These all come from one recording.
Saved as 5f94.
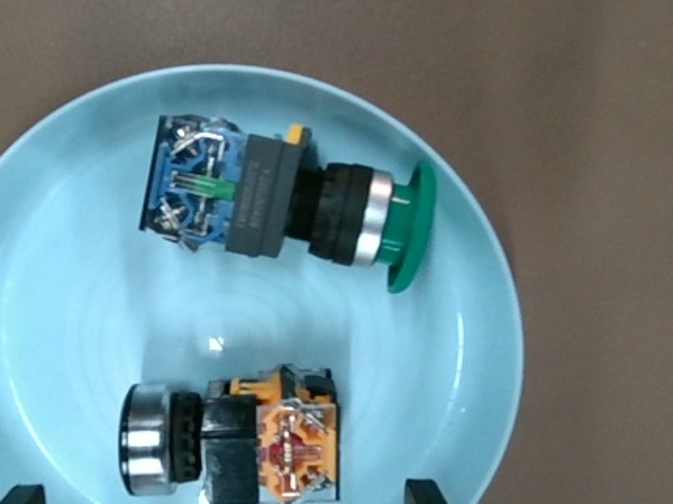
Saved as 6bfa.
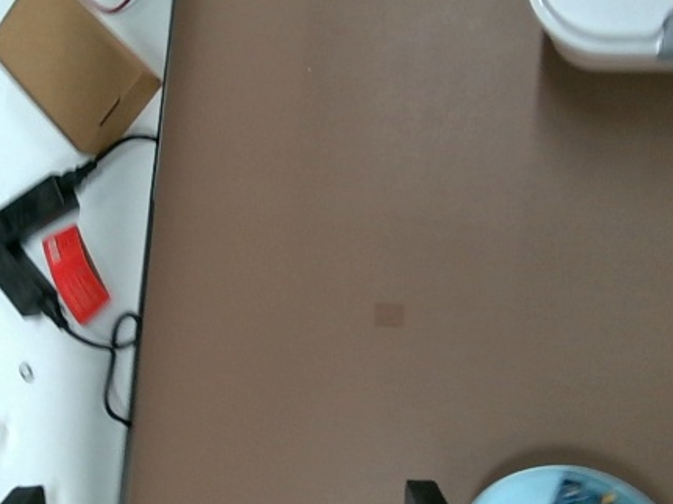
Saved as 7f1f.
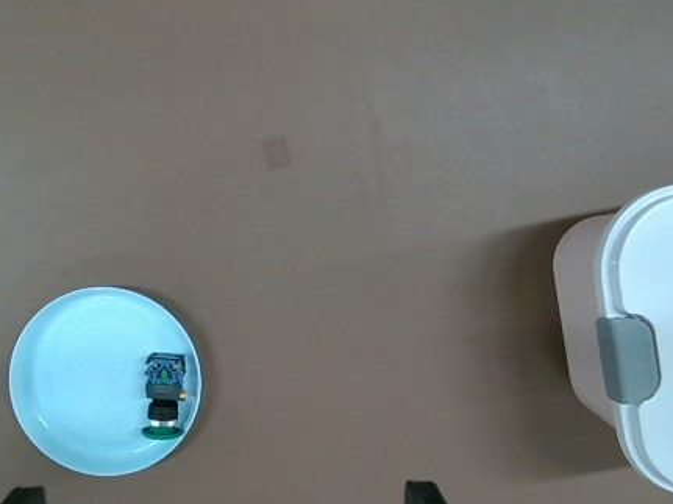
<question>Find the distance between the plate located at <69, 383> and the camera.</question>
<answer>about 59.7 centimeters</answer>
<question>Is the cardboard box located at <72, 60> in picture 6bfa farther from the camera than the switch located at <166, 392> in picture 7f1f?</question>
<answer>yes</answer>
